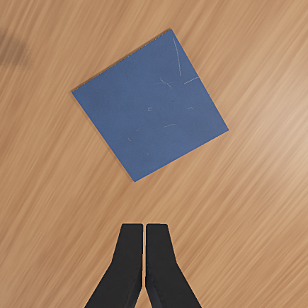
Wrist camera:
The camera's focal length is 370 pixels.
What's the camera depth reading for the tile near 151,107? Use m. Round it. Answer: Approx. 0.24 m.
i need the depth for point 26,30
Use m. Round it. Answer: Approx. 0.23 m.
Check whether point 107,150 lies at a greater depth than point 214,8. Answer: Yes.
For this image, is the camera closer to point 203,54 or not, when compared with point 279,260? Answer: Yes.
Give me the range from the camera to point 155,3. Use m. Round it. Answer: Approx. 0.22 m.
